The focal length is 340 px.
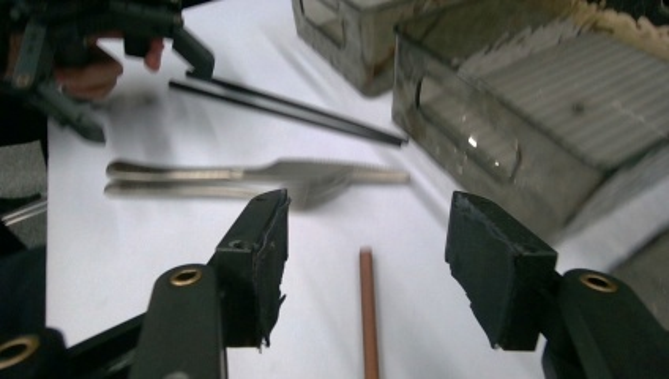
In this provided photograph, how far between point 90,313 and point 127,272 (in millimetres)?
28

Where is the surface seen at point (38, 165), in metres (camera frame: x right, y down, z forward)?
(-1.041, -0.086, 1.198)

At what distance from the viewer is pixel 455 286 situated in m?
0.19

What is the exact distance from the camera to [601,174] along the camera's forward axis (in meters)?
0.14

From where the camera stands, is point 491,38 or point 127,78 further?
point 127,78

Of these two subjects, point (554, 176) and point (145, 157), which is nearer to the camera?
point (554, 176)

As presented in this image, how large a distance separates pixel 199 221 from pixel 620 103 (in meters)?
0.33

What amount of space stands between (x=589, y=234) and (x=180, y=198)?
26.8 cm

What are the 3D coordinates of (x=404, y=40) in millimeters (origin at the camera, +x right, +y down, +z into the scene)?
(44, -94, 215)

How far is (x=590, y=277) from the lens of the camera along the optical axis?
0.07 meters

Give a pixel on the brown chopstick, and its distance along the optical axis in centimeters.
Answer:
(368,311), 18.2 centimeters

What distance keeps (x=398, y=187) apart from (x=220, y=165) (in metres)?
0.14

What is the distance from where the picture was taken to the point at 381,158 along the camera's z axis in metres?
0.26

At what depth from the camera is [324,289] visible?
0.644ft

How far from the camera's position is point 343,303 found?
19.0 cm

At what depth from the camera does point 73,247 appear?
231 mm

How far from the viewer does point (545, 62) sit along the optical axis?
31.0cm

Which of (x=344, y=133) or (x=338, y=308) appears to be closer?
(x=338, y=308)
